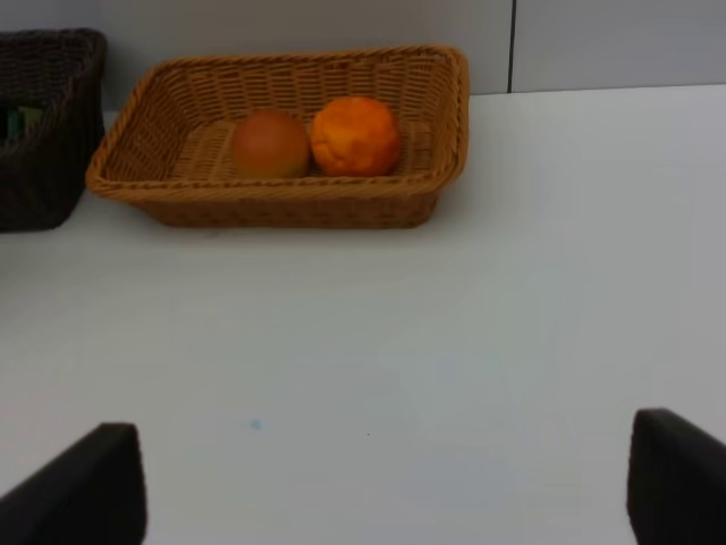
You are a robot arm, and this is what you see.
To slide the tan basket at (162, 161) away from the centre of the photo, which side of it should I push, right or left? right
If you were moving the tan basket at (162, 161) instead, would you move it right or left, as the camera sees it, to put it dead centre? right
